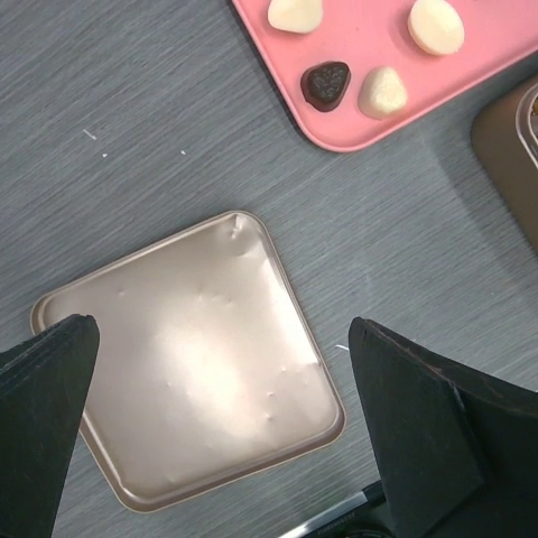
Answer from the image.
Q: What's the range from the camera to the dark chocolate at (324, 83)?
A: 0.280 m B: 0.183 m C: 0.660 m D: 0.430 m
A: A
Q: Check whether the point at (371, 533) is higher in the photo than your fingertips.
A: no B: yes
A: A
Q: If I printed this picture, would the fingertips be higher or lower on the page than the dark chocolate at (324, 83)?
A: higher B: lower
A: B
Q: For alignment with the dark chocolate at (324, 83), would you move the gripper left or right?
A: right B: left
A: A
